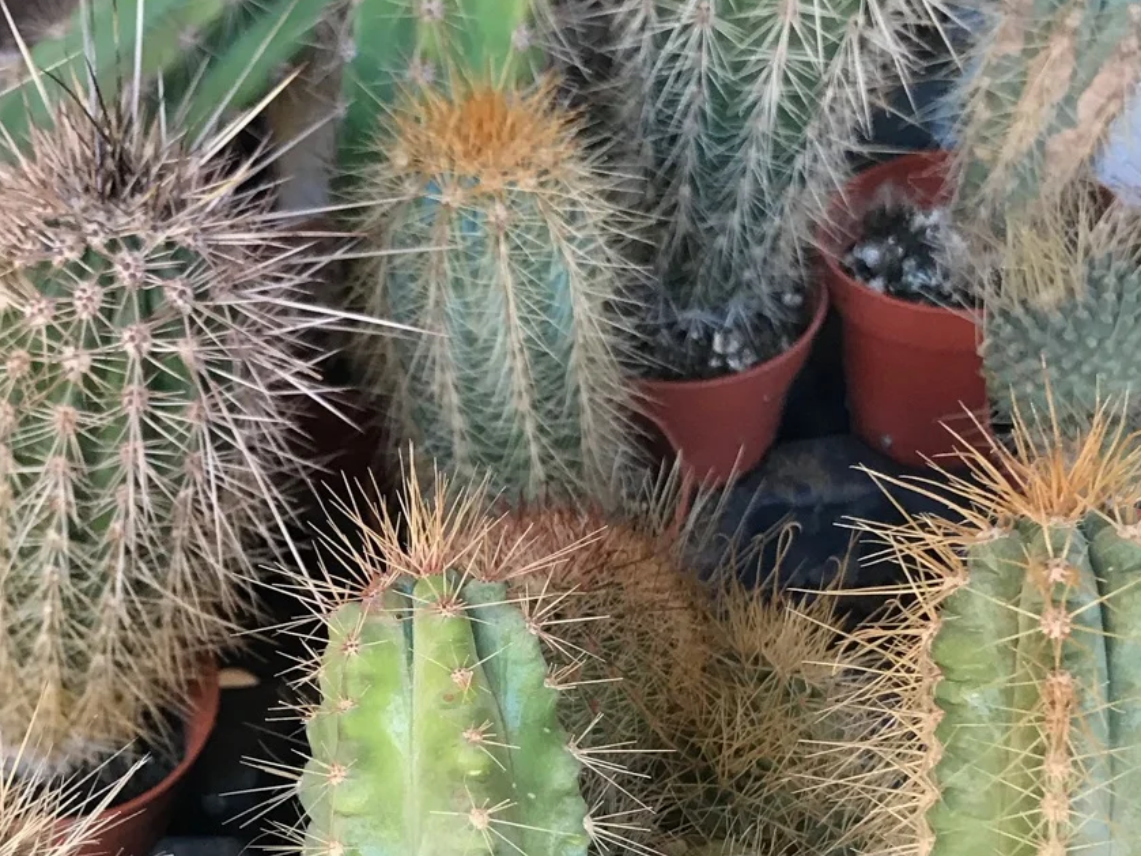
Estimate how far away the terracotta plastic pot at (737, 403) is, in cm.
50.2
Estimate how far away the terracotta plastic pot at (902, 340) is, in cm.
51.3
